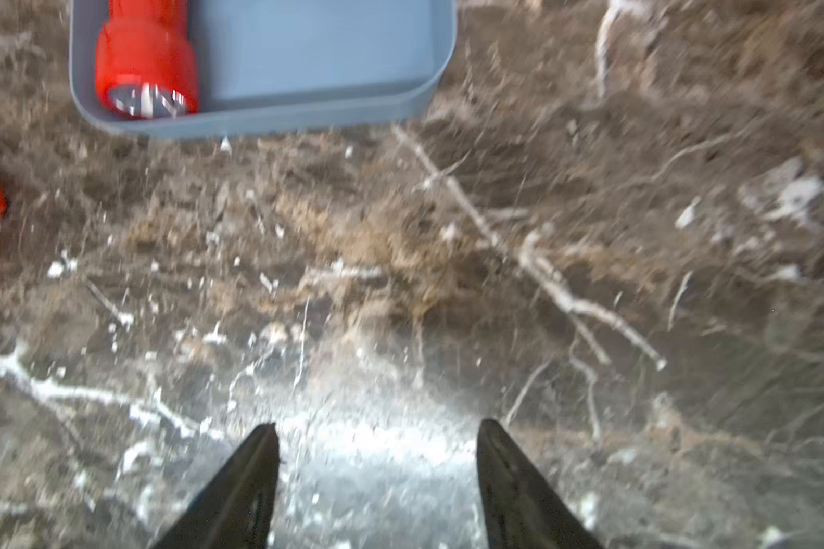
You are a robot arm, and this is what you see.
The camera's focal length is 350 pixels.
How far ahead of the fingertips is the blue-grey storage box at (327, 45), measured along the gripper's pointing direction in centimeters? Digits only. 15.9
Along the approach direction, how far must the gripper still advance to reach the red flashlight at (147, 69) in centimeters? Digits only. 11.7
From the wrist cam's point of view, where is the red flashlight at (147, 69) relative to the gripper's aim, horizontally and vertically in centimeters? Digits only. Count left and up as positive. (11.0, 8.2)
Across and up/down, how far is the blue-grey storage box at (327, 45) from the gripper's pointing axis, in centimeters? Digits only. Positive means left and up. (2.9, 9.2)
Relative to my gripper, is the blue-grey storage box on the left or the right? left
